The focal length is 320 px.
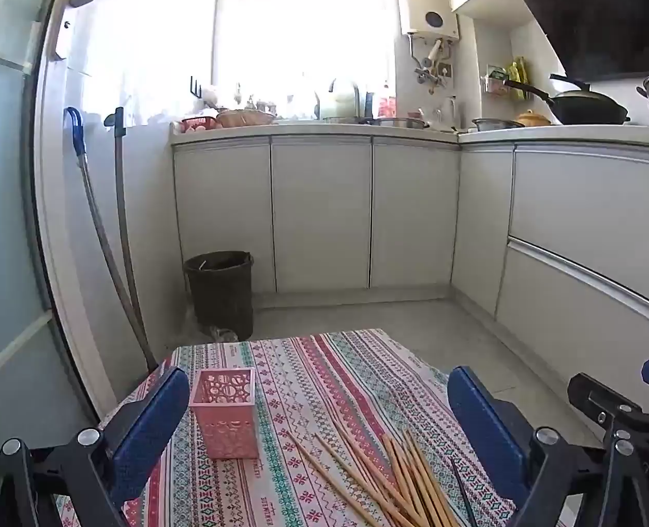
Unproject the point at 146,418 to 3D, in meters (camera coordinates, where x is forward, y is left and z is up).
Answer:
(0.074, 0.052, -0.044)

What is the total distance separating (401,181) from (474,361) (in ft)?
2.529

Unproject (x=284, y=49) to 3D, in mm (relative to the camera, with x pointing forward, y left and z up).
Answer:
(1639, 240, 1323)

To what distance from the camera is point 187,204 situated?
3.986 feet

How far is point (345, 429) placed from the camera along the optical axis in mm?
408

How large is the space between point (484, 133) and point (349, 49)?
44.45 inches

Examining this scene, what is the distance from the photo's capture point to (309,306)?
1415 millimetres

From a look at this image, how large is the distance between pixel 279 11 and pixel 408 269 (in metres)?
1.770

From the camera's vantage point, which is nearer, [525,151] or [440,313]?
[525,151]

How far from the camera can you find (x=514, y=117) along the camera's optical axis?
1.435m

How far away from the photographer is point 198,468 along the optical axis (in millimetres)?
323

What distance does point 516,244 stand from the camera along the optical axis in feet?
3.100

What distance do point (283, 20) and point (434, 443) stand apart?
219.5 cm

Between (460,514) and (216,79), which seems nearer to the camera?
(460,514)

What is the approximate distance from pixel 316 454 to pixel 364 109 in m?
1.668

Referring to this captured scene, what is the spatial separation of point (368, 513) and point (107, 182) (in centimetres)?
88.6

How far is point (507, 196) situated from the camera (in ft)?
3.197

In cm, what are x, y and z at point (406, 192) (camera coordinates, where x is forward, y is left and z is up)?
(129.8, -34.6, 30.4)

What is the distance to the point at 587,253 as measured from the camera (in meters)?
0.628

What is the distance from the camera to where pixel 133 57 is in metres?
0.707

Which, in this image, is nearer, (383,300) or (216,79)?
(383,300)

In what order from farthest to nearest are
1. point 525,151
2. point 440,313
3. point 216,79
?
1. point 216,79
2. point 440,313
3. point 525,151

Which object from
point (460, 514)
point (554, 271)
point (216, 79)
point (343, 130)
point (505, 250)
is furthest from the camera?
point (216, 79)
